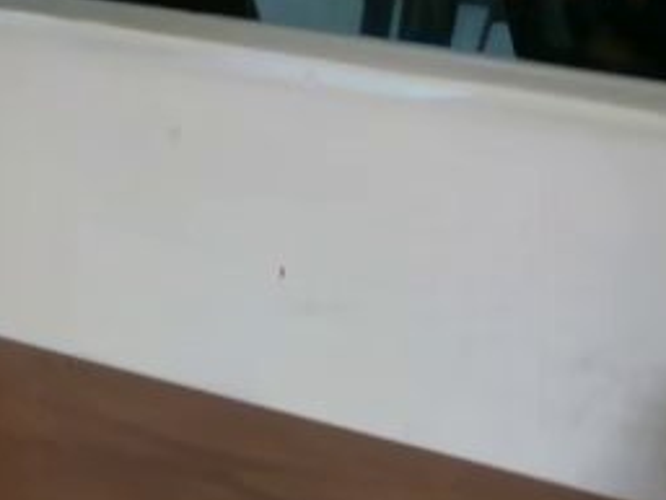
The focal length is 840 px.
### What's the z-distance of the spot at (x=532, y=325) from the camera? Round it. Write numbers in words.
Seventy-four centimetres

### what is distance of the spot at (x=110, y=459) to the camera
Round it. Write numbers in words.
Seventy-eight centimetres

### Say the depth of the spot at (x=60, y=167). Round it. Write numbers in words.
Seventy-nine centimetres

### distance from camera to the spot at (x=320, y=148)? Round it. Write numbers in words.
Seventy-two centimetres

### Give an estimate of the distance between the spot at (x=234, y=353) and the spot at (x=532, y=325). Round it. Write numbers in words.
Twenty-nine centimetres

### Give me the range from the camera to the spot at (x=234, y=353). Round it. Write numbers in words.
Eighty-four centimetres

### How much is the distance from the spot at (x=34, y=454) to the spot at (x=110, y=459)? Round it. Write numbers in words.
Seven centimetres

